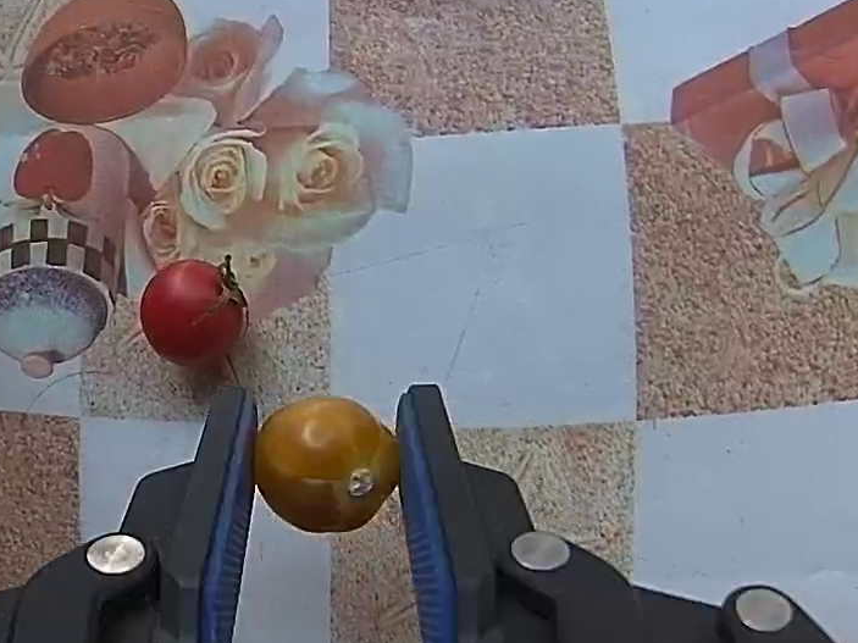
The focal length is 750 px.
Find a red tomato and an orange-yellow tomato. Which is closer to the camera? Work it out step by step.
Red tomato: at (194, 306), depth ≈ 15.4 cm
Orange-yellow tomato: at (324, 455), depth ≈ 10.9 cm
Compare the depths: 10.9 < 15.4
Answer: orange-yellow tomato
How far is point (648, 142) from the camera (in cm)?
15.1
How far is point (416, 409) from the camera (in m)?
0.110
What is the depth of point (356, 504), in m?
0.109
